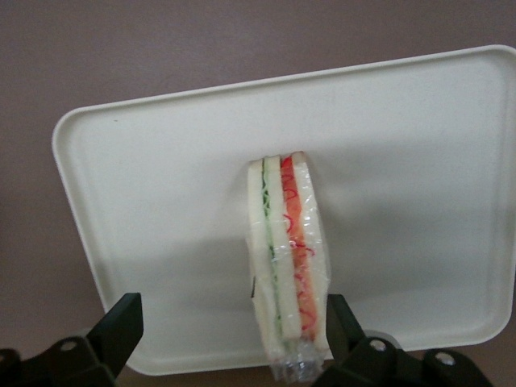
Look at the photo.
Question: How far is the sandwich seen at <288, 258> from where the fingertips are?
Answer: about 6.2 centimetres

